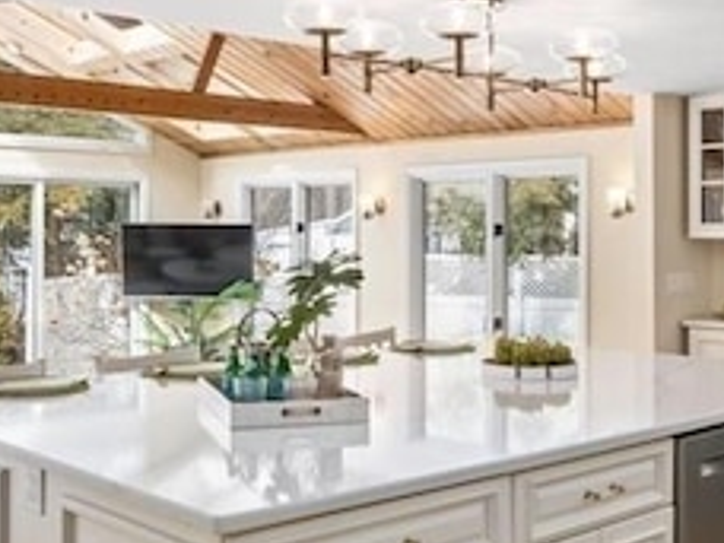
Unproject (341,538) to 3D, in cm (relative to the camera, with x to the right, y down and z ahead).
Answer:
(-4, 55, 215)

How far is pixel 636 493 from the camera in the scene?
282cm

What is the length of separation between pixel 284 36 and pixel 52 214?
16.0 ft

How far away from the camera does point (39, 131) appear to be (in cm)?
870

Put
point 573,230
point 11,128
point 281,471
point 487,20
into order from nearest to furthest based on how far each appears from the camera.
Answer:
1. point 281,471
2. point 487,20
3. point 573,230
4. point 11,128

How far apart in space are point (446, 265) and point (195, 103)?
2.32m

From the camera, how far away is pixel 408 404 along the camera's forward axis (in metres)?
3.11

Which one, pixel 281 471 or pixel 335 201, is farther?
pixel 335 201

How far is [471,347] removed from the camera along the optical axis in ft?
14.7

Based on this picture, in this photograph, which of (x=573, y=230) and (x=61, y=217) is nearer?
(x=573, y=230)

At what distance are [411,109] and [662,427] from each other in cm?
521

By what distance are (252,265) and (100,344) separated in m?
1.57

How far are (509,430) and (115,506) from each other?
3.41 ft

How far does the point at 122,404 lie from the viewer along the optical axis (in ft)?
10.2

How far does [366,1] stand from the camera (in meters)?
3.89

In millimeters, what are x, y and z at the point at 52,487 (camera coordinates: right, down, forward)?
(-730, 510, 2475)

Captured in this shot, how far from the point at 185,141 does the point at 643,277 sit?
4.93 meters

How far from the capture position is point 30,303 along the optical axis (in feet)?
28.7

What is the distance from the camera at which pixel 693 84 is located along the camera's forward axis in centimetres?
581

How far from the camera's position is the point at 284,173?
30.5 feet

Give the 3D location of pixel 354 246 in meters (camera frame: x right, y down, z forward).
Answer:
(-0.06, -0.22, 8.86)

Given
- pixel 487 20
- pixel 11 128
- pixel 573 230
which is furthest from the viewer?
pixel 11 128

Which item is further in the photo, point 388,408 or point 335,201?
point 335,201
